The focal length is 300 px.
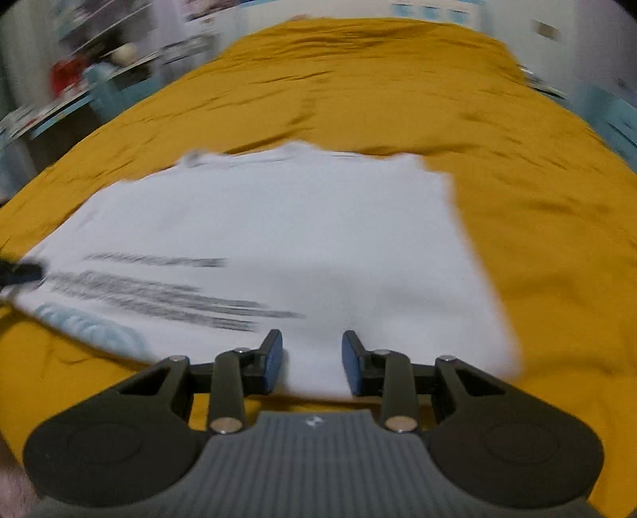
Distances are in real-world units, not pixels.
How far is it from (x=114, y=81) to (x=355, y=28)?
1.772 m

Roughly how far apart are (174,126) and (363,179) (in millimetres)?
560

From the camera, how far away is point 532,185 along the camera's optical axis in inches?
11.56

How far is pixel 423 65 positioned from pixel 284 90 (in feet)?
2.189

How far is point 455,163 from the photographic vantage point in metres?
0.334

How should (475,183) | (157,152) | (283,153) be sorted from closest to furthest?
1. (475,183)
2. (283,153)
3. (157,152)

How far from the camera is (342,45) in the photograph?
1.187 meters

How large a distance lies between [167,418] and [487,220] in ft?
0.900

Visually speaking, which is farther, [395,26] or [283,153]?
[395,26]

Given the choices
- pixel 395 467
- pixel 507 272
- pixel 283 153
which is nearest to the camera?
pixel 395 467

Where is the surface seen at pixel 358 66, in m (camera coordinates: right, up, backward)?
(0.141, 0.766, -0.935)

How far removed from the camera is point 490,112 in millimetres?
503

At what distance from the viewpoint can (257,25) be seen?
148.0 cm

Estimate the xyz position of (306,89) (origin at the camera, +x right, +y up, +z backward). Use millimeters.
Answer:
(-38, 475, -685)

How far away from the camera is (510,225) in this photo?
0.232m

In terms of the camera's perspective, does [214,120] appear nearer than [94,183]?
No

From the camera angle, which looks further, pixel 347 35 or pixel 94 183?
pixel 347 35

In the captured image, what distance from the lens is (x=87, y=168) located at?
50.2 cm

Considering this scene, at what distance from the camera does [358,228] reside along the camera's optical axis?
234 millimetres

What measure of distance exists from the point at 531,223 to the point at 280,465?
0.291 metres

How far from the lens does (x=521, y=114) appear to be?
51.7 centimetres

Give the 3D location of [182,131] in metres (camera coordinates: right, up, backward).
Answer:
(-0.303, 0.302, -0.555)

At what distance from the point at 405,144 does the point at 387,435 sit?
408 millimetres
